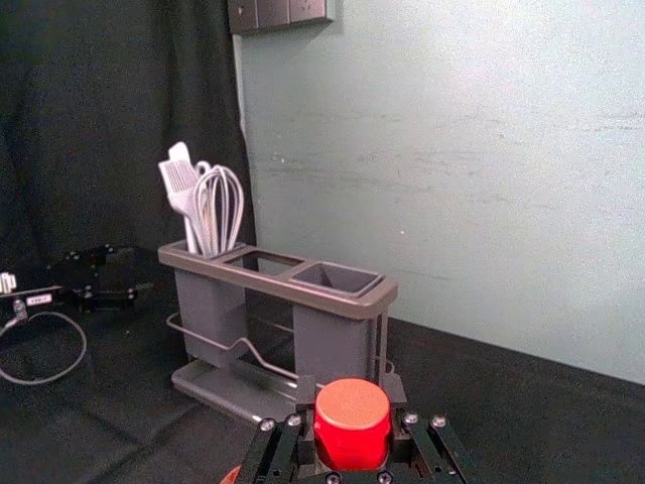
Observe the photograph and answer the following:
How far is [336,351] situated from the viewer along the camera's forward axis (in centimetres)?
30.9

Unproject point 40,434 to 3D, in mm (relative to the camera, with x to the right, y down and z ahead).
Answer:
(-268, 182, 375)

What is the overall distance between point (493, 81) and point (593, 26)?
0.498 ft

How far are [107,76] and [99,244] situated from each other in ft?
1.17

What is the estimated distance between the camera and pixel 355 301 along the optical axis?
0.914 feet

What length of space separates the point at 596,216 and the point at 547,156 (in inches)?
5.04

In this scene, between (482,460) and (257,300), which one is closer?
(482,460)

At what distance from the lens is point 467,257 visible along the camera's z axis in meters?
0.80

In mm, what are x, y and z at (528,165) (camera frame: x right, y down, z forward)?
(366, -136, 696)

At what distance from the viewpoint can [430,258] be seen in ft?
2.76

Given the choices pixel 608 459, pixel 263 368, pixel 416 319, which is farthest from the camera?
pixel 416 319

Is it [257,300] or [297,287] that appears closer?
[297,287]

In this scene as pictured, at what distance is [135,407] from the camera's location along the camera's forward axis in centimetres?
40.5

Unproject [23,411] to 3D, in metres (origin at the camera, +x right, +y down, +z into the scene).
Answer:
(-0.305, 0.173, 0.403)

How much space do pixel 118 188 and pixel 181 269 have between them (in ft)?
1.97

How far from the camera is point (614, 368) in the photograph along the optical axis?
0.71 meters

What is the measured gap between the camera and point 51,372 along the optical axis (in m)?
0.46

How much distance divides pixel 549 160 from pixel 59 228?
3.135ft

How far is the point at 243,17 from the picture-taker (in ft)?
2.85

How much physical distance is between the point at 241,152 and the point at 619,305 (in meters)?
0.85

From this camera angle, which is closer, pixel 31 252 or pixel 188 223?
pixel 188 223

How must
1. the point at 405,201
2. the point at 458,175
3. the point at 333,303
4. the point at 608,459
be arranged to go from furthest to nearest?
the point at 405,201
the point at 458,175
the point at 608,459
the point at 333,303

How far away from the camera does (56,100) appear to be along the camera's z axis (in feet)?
2.47
